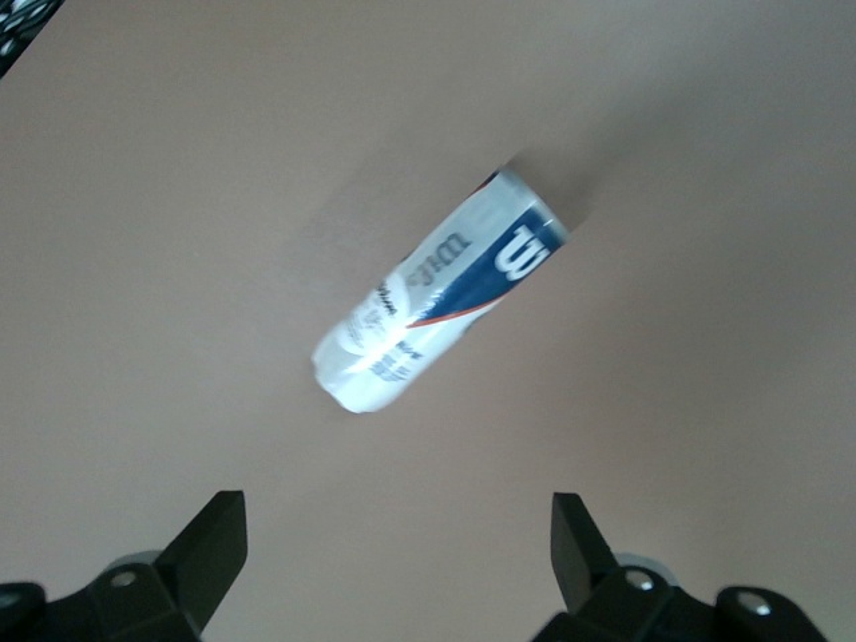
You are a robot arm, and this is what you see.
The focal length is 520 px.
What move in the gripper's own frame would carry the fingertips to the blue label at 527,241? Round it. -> 3 inches right, then 4 inches up, then 8 inches forward.
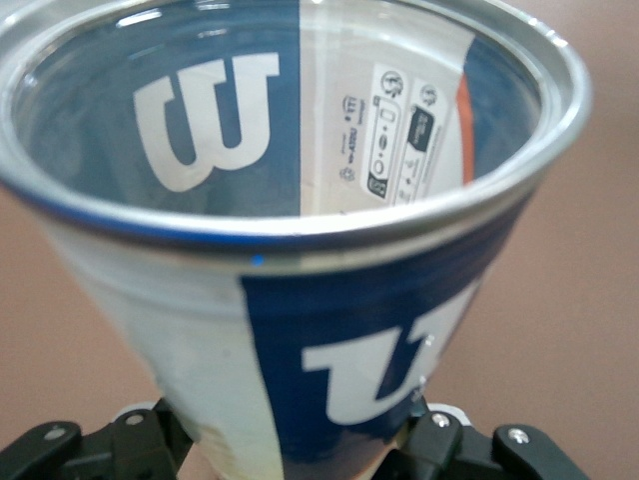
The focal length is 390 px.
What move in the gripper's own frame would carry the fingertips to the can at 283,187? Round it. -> 0 inches left, then 3 inches up, then 0 inches forward.
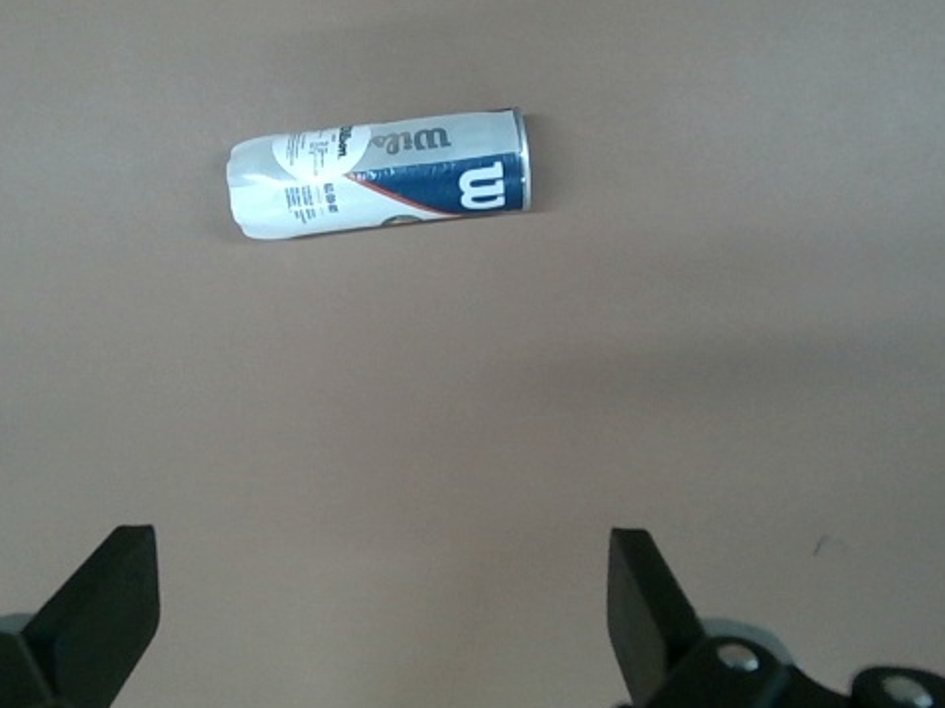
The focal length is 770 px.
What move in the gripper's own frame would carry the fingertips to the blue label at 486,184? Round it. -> 2 inches right, then 4 inches up, then 15 inches forward.
